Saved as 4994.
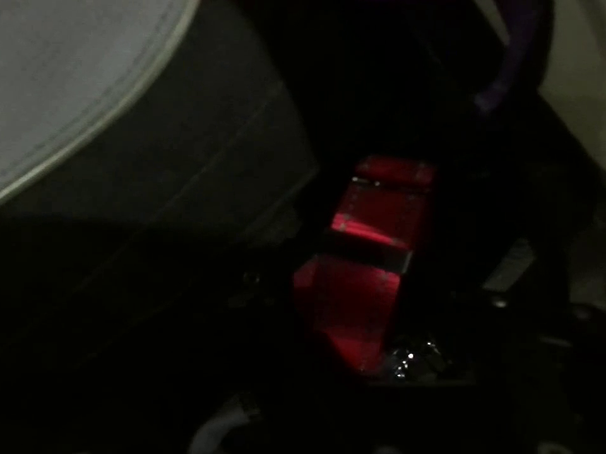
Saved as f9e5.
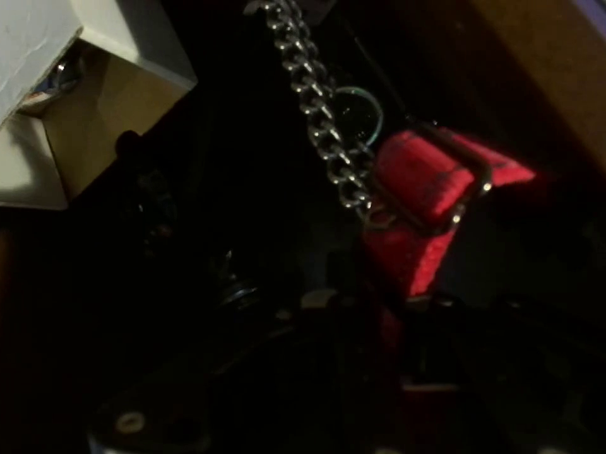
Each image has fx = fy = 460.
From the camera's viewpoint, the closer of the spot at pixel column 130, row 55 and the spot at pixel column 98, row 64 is the spot at pixel column 130, row 55.
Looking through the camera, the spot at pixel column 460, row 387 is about nine centimetres away.
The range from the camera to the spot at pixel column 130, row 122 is thirty centimetres.
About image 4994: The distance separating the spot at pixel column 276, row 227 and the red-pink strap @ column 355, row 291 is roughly three centimetres.
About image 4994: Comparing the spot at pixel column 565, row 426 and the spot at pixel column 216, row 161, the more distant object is the spot at pixel column 216, row 161.
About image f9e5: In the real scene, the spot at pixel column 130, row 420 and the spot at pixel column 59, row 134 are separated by thirty-one centimetres, point to point.
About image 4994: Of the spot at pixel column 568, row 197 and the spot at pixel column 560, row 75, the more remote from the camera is the spot at pixel column 568, row 197.
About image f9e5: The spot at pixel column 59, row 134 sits thirty-three centimetres from the camera.
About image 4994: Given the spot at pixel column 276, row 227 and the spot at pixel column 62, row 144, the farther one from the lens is the spot at pixel column 276, row 227.
